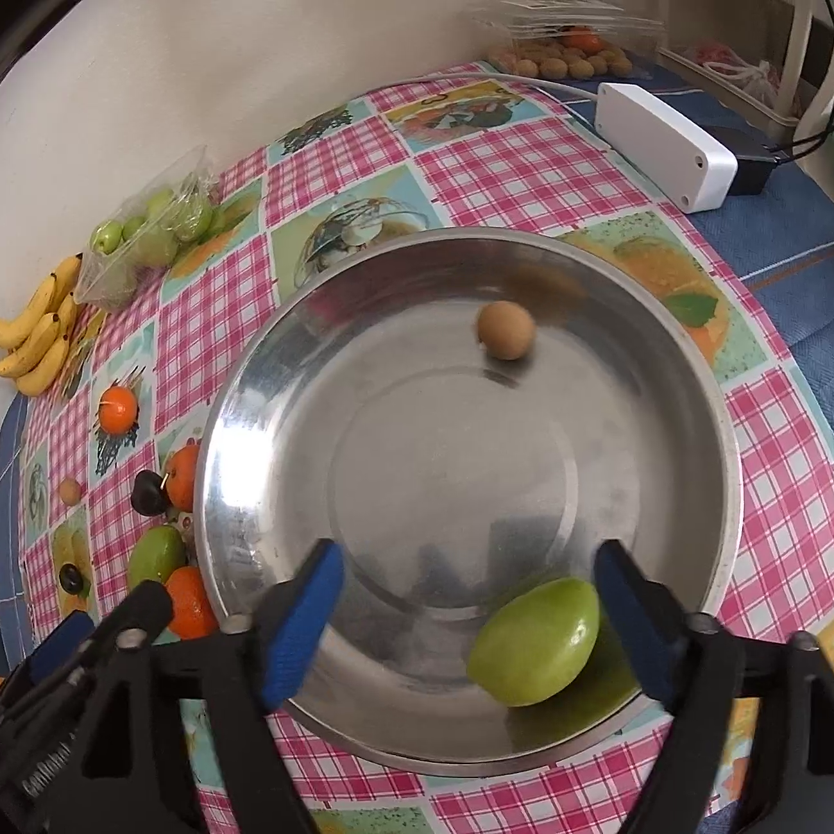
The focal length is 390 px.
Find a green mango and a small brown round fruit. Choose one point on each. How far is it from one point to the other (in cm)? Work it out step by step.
Green mango: at (534, 643), depth ~ 11.4 cm
Small brown round fruit: at (507, 330), depth ~ 16.5 cm
Gap across the image ~ 11.3 cm
Depth gap = 16.5 - 11.4 = 5.1 cm
Distance = sqrt(gap across the image**2 + depth gap**2) = sqrt(11.3**2 + 5.1**2) = 12.4 cm
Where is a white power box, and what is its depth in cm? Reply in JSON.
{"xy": [666, 147], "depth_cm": 16.7}
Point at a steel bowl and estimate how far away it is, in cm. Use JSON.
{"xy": [718, 410], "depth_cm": 12.4}
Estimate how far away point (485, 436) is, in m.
0.172
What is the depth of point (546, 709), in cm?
12.4
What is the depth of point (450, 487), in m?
0.169
